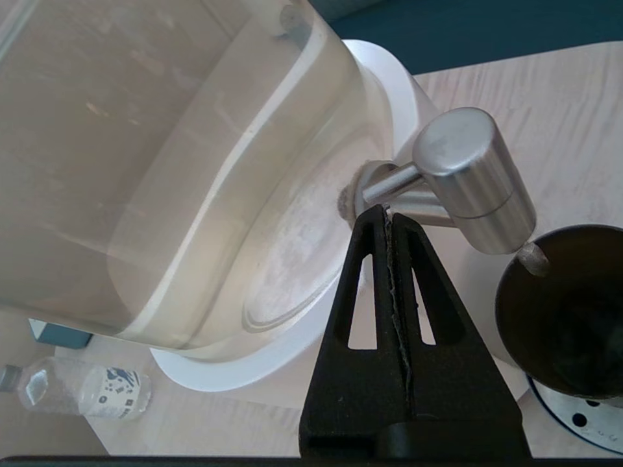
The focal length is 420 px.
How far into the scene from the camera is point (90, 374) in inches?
23.17

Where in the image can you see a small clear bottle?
(83, 390)

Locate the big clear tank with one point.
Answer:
(92, 163)

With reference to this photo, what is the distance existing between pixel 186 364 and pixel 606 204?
0.336 meters

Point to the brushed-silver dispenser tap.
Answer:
(475, 181)

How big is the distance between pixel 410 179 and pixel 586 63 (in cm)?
39.7

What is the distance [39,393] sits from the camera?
21.37 inches

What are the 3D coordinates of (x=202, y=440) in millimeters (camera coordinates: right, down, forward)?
(-136, 259, 529)

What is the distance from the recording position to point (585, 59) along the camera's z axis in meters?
0.400

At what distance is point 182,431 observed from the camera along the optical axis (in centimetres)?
56.4

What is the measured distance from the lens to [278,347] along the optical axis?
17.0cm

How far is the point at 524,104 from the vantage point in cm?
42.6

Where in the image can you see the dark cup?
[591, 312]

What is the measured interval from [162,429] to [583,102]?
64.6 cm

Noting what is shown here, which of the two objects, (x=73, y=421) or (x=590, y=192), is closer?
(x=590, y=192)

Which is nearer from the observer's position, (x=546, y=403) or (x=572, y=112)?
(x=546, y=403)

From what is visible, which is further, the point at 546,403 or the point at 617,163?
the point at 617,163

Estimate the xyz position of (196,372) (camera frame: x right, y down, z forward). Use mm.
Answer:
(-51, 63, 192)

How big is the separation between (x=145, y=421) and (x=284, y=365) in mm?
566

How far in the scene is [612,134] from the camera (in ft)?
1.142

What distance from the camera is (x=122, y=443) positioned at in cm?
64.2
